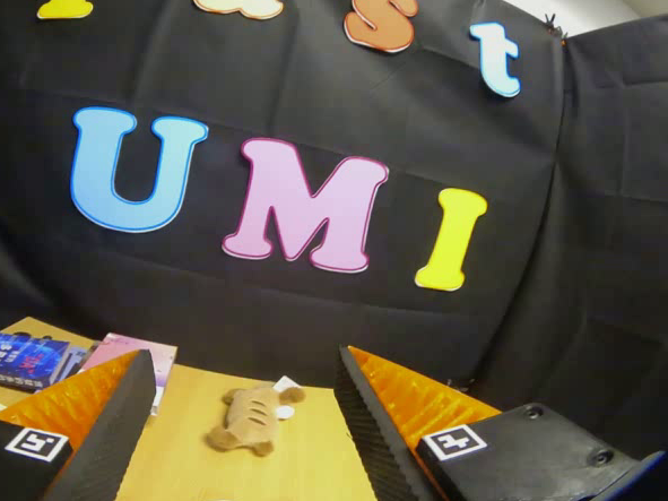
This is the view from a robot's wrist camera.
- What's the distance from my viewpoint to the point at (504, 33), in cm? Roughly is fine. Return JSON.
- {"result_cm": 89}
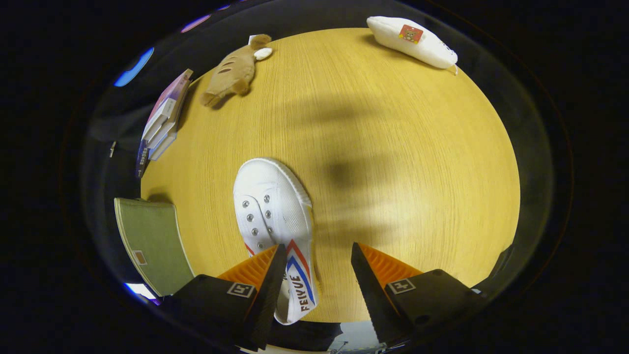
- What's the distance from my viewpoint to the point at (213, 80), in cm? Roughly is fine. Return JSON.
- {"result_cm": 20}
